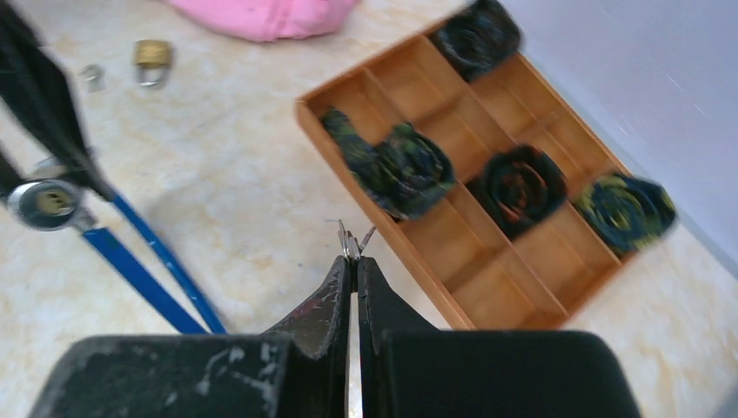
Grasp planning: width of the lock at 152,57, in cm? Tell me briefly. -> Around 4.0 centimeters across.
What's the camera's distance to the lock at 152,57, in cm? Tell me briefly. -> The camera is 43.3 centimeters from the lock at 152,57.
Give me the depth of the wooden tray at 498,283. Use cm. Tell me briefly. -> Its depth is about 41.2 centimeters.
